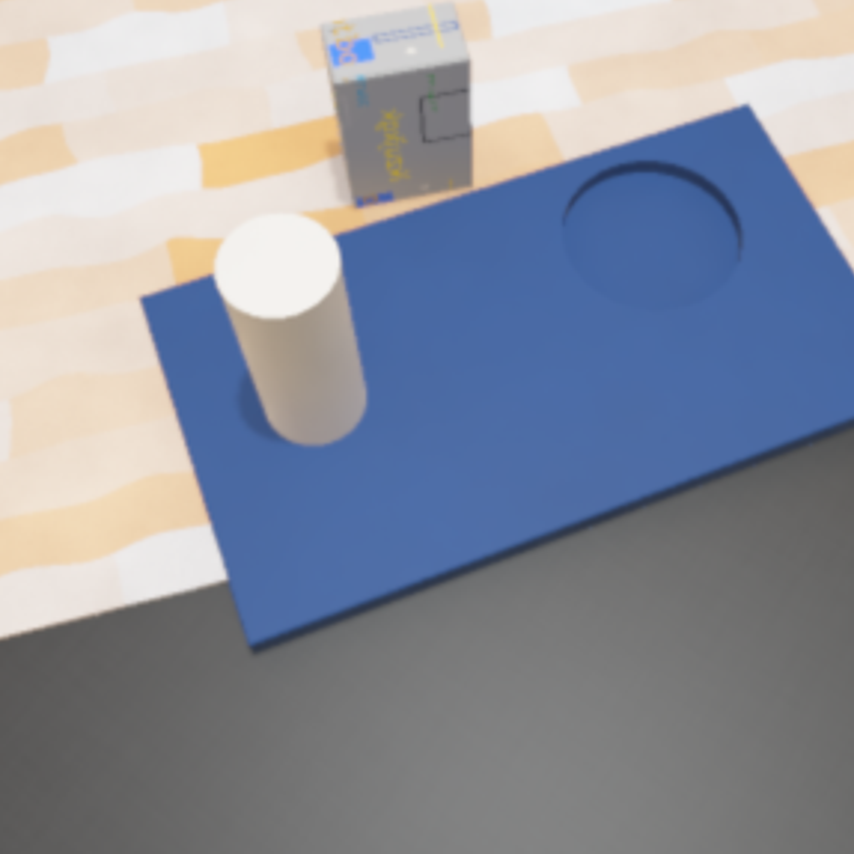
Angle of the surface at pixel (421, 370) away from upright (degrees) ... 90 deg
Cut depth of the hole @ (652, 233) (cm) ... 0.6 centimeters
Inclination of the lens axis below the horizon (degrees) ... 64 deg
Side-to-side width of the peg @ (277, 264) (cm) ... 2.8 centimeters
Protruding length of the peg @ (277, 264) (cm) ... 6.7 centimeters
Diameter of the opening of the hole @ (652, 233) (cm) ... 5.4 centimeters
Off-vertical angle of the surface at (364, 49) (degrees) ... 90 deg
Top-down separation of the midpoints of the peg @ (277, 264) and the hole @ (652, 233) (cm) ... 11.1 centimeters
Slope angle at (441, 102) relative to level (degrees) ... 90 deg
